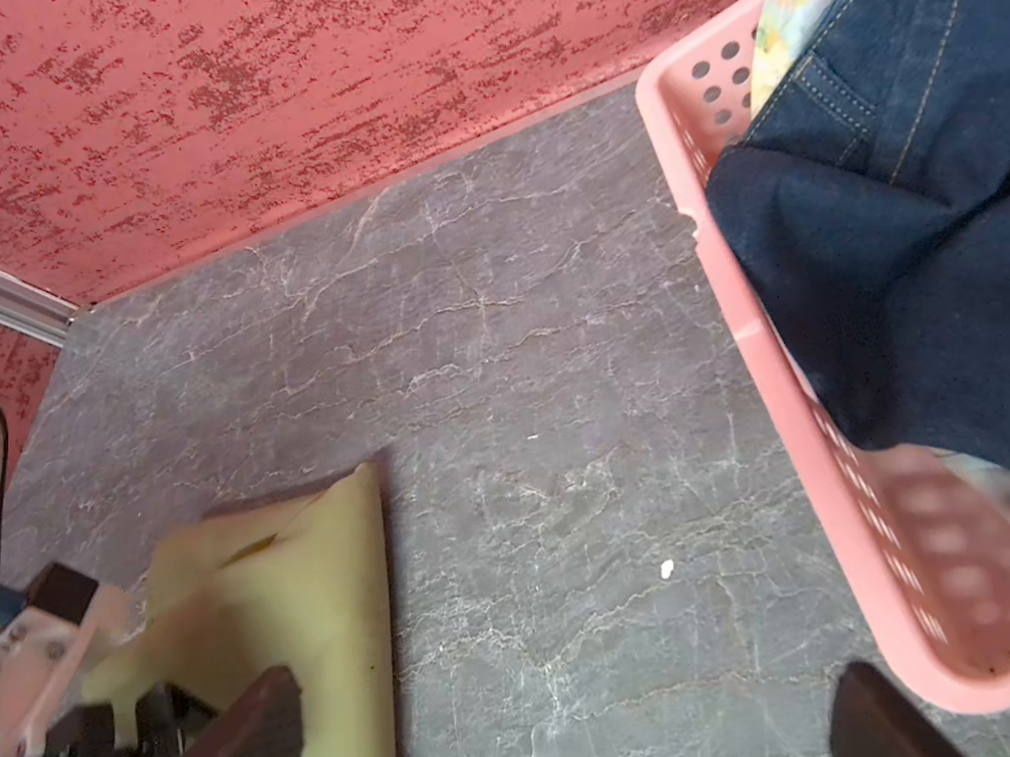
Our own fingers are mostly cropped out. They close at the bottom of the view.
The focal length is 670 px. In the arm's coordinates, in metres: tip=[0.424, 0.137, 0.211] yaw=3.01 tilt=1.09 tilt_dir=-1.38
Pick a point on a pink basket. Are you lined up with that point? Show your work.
Pink basket: pixel (996, 630)
Spot straight below the gripper: (846, 741)
Offset right in the picture ≈ 0.055 m
Offset up in the picture ≈ 0.031 m
Picture right, in the arm's axes = (cos(yaw), sin(yaw)) = (cos(3.01), sin(3.01)) = (-0.991, 0.131)
Picture up, in the arm's axes = (-sin(yaw), cos(yaw)) = (-0.131, -0.991)
Move = offset right * picture right + offset up * picture up = 0.055 * (-0.991, 0.131) + 0.031 * (-0.131, -0.991) = (-0.059, -0.024) m
Goal = tip + move = (0.424, 0.137) + (-0.059, -0.024) = (0.365, 0.113) m
Length of the move = sqrt((-0.059)^2 + (-0.024)^2) = 0.064 m
Lined up (within 0.02 m)? 0.064 >= 0.02, so no
